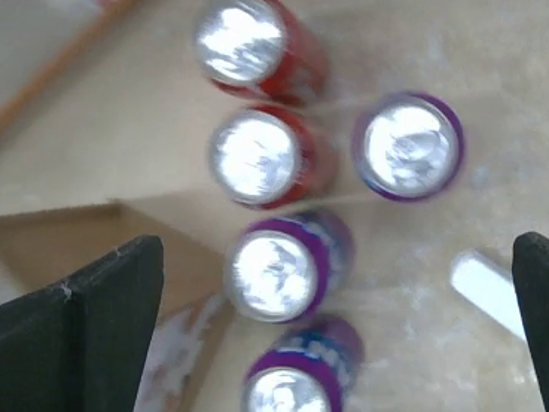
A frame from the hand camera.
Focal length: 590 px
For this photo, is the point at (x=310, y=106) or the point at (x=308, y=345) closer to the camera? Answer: The point at (x=308, y=345) is closest.
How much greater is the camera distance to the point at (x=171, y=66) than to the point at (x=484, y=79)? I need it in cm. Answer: It's 7.2 cm farther away.
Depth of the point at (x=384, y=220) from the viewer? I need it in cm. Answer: That's 43.9 cm.
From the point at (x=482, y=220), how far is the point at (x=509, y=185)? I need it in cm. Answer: About 3.3 cm, straight-line.
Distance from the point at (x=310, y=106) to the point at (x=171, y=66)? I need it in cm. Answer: Around 12.1 cm, point to point.
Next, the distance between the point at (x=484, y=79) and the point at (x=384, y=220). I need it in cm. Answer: I get 12.8 cm.
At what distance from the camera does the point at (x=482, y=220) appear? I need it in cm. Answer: Its depth is about 41.8 cm.
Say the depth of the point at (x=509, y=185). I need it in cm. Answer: About 41.0 cm from the camera.
